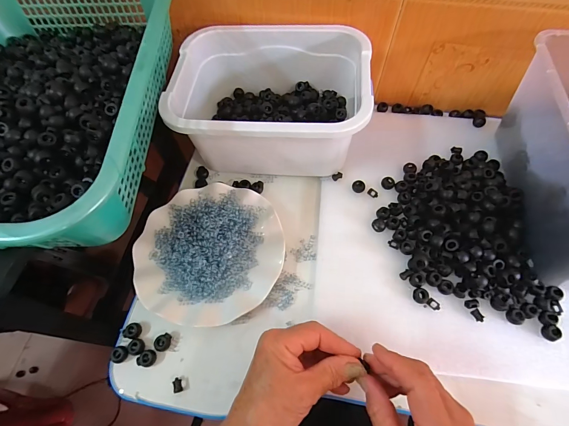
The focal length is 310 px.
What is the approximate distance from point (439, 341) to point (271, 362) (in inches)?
8.08

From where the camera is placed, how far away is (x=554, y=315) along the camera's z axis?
0.35 meters

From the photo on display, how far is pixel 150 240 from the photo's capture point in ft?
1.32

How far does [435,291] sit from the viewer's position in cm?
36.8

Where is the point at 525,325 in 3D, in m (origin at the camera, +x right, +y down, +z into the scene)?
(0.273, 0.127, 0.352)

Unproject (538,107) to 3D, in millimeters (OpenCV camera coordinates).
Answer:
(297, -124, 364)

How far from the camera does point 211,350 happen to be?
0.35 m

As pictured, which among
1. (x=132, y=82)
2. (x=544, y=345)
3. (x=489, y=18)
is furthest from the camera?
(x=489, y=18)

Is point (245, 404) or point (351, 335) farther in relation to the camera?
point (351, 335)

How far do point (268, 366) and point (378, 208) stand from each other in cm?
25.5

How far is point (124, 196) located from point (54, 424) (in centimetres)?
92.6

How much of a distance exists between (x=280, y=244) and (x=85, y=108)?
256 millimetres

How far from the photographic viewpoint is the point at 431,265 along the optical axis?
376 mm

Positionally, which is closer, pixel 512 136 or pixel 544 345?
pixel 544 345

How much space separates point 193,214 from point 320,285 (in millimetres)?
186

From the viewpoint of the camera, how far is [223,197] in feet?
1.40

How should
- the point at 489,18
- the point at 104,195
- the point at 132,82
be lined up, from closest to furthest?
the point at 104,195 < the point at 132,82 < the point at 489,18

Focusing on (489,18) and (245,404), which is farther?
(489,18)

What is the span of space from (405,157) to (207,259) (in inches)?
12.45

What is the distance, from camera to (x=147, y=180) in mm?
582

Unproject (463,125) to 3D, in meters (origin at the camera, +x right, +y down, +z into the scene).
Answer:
(0.287, -0.140, 0.497)

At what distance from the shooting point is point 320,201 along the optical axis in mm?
436

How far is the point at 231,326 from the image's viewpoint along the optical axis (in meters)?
0.36
